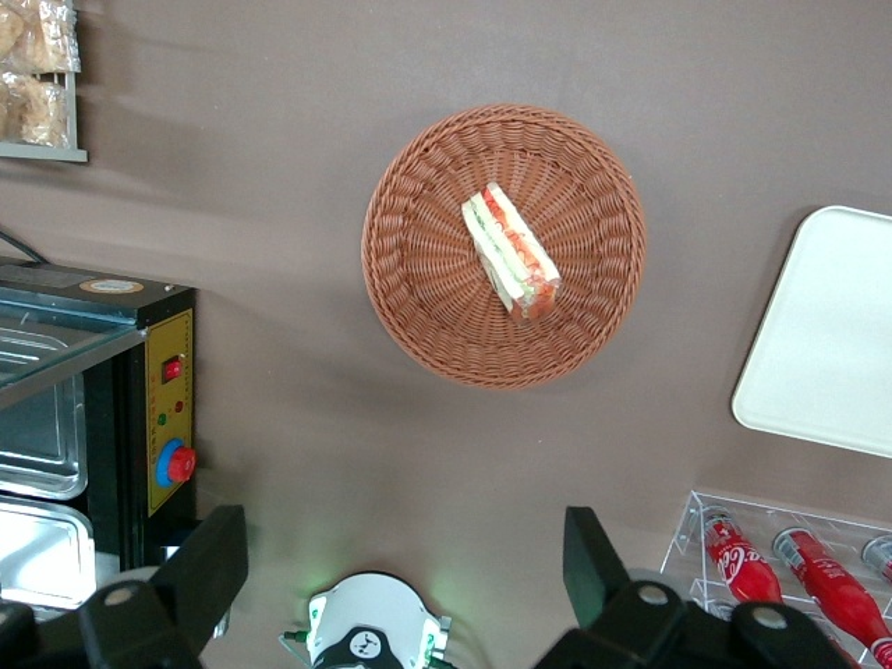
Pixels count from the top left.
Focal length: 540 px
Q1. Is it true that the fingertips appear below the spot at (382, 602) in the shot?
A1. No.

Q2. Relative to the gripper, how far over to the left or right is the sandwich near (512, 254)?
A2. Right by 0.073 meters.

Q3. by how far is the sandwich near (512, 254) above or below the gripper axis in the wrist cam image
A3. Up by 0.076 meters.

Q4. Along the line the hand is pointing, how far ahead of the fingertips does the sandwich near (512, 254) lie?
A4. Approximately 0.367 meters.

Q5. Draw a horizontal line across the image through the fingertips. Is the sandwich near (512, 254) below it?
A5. No.

